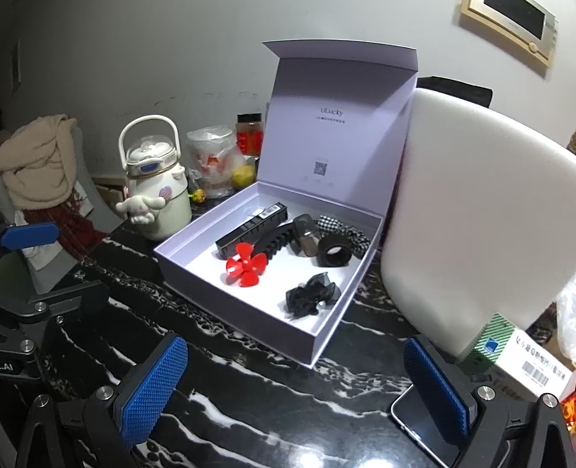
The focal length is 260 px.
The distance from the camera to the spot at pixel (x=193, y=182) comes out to 0.516 meters.
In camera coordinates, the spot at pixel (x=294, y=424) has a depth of 0.190 meters.
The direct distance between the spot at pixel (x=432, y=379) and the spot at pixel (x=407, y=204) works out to 0.249 meters.
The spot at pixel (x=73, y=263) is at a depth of 0.728 meters.
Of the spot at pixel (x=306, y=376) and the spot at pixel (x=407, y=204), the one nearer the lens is the spot at pixel (x=306, y=376).
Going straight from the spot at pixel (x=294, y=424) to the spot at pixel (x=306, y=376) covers 0.051 meters.
